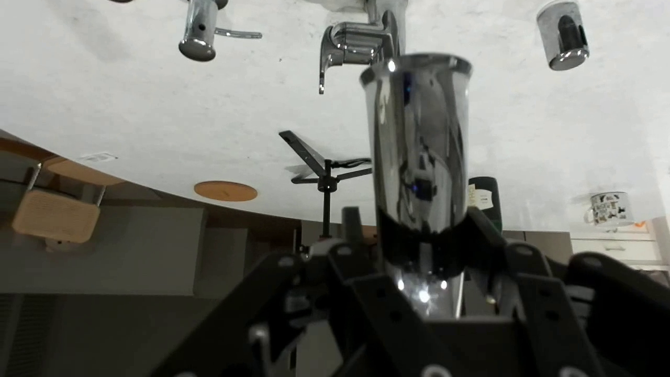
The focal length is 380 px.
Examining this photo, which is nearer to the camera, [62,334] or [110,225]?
[110,225]

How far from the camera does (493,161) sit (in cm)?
98.8

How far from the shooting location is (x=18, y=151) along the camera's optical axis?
301.2 centimetres

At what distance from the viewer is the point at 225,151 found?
941 mm

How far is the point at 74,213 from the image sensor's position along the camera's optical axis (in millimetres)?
2816

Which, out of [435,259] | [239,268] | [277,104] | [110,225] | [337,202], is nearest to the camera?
[435,259]

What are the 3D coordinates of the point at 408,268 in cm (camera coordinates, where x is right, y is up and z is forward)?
(3.0, -3.3, 16.1)

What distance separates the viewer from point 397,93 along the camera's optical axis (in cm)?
16.2

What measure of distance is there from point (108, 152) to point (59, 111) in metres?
0.222

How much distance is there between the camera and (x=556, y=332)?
82 millimetres

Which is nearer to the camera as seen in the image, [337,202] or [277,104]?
[277,104]

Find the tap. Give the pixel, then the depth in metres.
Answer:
(359, 43), 0.423 metres

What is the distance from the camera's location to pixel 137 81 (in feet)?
2.090

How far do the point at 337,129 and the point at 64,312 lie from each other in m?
7.177

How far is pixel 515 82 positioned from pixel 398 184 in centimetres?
56.9

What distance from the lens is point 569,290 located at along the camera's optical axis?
0.384ft

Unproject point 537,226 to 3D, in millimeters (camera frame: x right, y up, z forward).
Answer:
(937, -174, 1804)

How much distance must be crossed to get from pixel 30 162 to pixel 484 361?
3956 mm
